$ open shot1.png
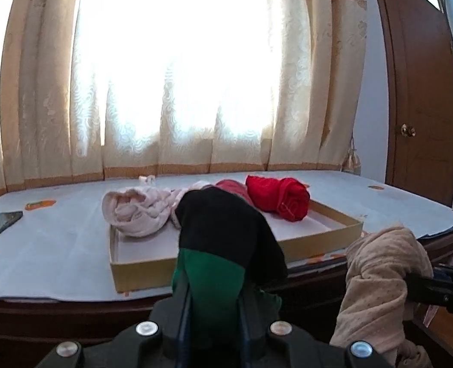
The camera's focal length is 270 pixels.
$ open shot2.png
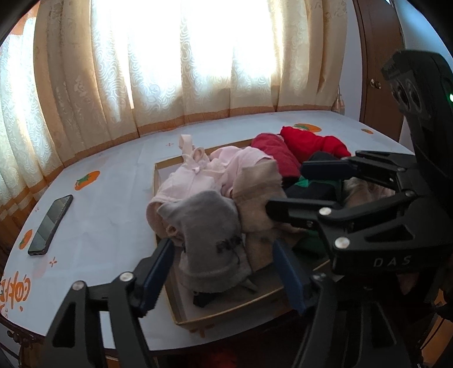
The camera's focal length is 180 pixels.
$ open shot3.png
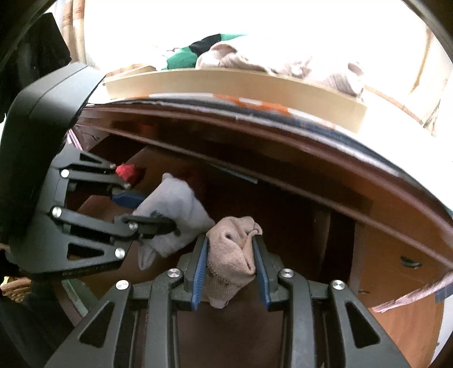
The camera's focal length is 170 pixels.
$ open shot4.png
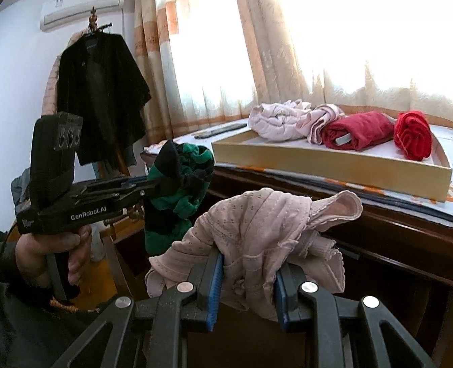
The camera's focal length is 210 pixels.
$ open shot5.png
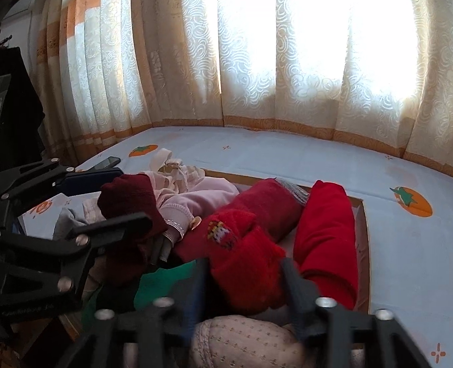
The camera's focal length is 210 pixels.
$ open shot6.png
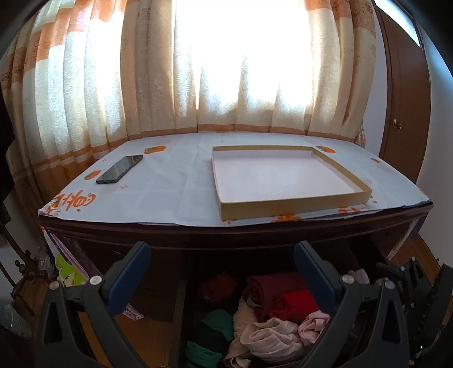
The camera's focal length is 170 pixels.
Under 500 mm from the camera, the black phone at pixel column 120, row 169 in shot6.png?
yes
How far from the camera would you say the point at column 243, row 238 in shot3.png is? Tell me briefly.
About 114 mm from the camera.
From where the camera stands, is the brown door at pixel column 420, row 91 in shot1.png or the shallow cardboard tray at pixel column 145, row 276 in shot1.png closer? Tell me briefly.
The shallow cardboard tray.
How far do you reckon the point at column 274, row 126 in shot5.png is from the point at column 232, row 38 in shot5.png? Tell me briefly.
Estimated: 275 mm.
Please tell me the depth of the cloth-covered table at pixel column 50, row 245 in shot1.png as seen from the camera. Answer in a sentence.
It's 285 mm away.
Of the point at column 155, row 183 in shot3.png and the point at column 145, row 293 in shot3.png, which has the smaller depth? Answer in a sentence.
The nearer one is the point at column 145, row 293 in shot3.png.
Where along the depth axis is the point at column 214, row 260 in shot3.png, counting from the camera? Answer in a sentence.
It's 98 mm away.
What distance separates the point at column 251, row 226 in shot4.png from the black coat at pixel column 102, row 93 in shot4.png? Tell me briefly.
roughly 1351 mm
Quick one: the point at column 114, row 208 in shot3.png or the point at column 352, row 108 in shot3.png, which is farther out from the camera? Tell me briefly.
Farther: the point at column 114, row 208 in shot3.png
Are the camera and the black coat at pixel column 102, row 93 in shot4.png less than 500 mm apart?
no
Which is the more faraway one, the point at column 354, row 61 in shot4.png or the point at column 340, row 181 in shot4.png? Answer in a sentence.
The point at column 354, row 61 in shot4.png is deeper.
